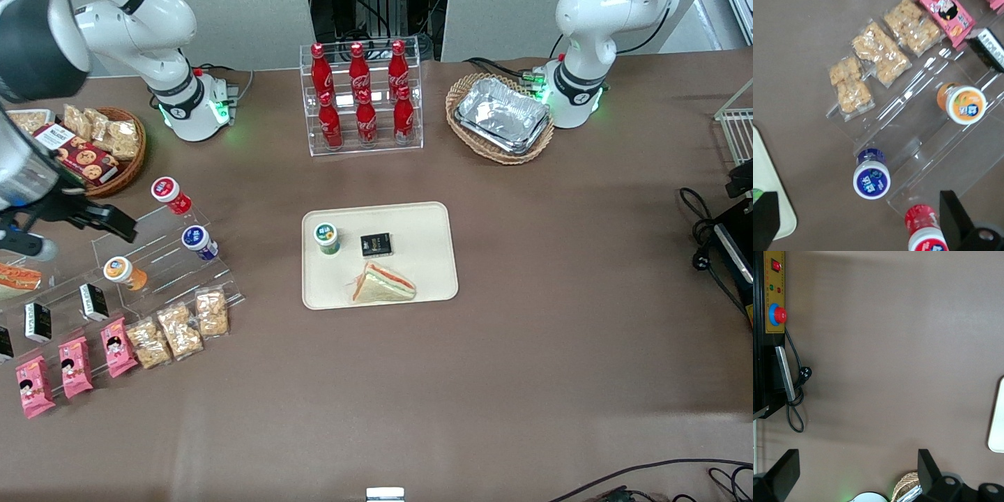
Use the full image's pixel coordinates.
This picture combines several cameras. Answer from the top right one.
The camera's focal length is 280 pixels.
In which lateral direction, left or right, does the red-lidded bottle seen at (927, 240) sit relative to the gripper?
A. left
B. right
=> B
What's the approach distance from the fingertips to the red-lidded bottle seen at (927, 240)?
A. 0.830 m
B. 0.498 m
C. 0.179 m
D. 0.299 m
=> C
